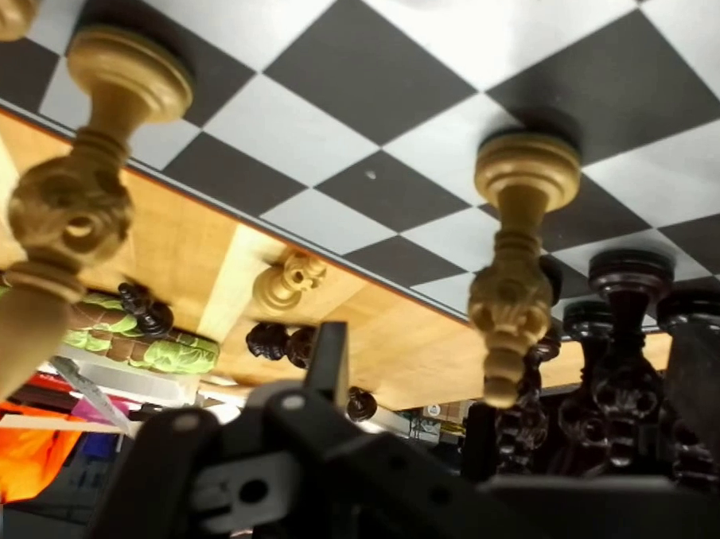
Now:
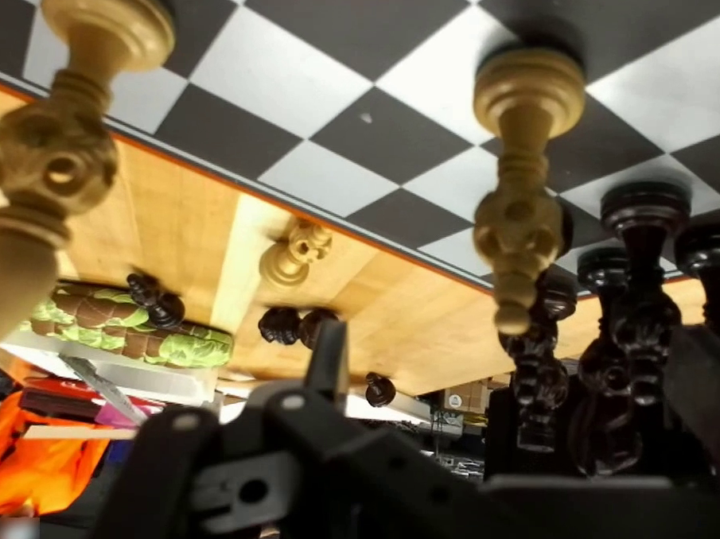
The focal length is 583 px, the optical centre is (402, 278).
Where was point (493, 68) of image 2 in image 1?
[496, 148]
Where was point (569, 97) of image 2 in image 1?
[565, 180]
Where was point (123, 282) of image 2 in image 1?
[114, 289]
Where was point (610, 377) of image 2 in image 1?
[589, 427]
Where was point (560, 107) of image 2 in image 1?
[556, 189]
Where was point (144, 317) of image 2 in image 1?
[132, 324]
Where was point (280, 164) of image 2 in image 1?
[283, 205]
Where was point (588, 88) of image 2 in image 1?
[583, 169]
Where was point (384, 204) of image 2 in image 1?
[381, 247]
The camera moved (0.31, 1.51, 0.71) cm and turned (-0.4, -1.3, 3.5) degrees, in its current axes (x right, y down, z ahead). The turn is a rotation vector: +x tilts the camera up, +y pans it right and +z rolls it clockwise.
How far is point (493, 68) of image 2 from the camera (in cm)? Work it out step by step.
In image 1: (496, 148)
Lens distortion: small
Without the rotation = (496, 148) rotated by (0.4, 1.3, -3.5) degrees = (501, 137)
Disparity in y = 137 - 68 = 69 px
Pixels from centre = 137 - 278 = -141 px
Depth = (focal length * move down - pixels from centre * move ahead) / disparity = (583 * 1.51 - (-141) * 0.71) / 69 = (880.33 - (-100.11)) / 69 = 980.44 / 69 = 14.2 cm
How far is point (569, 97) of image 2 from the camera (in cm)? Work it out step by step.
In image 1: (565, 180)
Lens distortion: small
Without the rotation = (565, 180) rotated by (0.4, 1.3, -3.5) degrees = (573, 165)
Disparity in y = 165 - 97 = 68 px
Pixels from centre = 165 - 278 = -113 px
Depth = (focal length * move down - pixels from centre * move ahead) / disparity = (583 * 1.51 - (-113) * 0.71) / 68 = (880.33 - (-80.23)) / 68 = 960.56 / 68 = 14.1 cm
